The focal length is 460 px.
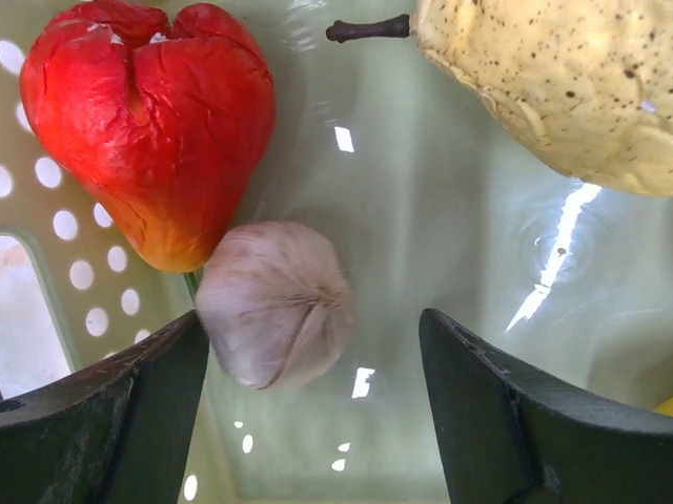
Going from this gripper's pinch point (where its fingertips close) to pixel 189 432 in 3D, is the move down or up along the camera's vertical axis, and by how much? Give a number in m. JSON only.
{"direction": "down", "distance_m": 0.028}

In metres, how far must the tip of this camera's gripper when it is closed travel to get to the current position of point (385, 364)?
0.034

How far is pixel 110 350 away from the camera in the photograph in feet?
0.441

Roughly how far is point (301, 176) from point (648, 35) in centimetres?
10.0

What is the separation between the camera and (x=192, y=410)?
12.6cm

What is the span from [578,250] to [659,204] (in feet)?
0.082

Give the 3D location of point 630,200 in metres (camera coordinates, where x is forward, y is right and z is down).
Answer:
(0.135, 0.087, -0.015)

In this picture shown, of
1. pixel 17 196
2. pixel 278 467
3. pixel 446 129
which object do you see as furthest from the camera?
pixel 278 467

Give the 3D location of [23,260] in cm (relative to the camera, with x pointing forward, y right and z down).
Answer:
(11.0, -7.8, 0.2)

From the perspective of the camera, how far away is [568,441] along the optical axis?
0.203 feet

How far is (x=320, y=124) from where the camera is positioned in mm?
144

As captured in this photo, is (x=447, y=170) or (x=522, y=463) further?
(x=447, y=170)

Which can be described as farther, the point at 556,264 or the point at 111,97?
the point at 556,264

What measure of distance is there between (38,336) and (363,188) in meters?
0.100

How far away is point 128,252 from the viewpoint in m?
0.144

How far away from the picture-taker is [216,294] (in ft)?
0.400

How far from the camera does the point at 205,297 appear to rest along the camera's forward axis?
0.407 feet

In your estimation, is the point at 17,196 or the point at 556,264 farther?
the point at 556,264

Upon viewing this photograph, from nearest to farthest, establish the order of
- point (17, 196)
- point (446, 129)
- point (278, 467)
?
point (17, 196) < point (446, 129) < point (278, 467)

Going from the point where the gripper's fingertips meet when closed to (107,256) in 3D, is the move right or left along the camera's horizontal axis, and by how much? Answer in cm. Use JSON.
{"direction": "left", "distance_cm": 6.2}

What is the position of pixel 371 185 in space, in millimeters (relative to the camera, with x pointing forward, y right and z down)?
(147, 11, -21)

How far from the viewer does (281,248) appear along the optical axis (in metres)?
0.126

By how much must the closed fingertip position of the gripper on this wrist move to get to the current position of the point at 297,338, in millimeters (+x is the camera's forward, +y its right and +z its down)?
(-26, -3, 2)

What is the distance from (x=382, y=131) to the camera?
142 mm

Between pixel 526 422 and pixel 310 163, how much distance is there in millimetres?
101

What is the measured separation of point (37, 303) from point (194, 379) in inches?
1.76

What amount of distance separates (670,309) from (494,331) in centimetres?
5.3
